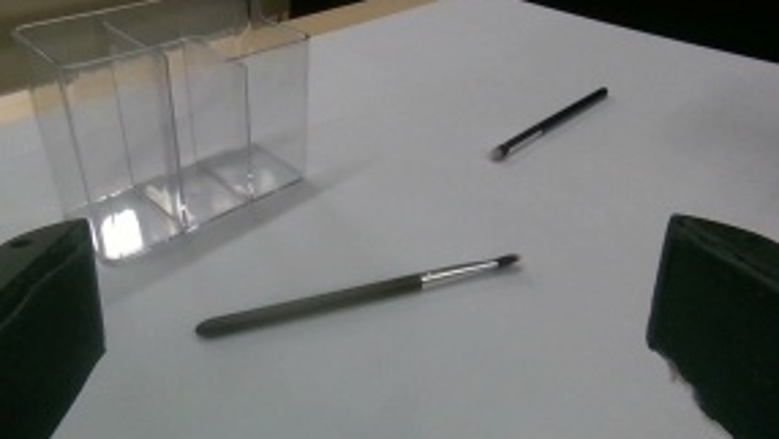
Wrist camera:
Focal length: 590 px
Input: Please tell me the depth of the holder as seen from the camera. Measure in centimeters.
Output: 25.1 centimetres
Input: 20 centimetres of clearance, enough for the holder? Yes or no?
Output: yes
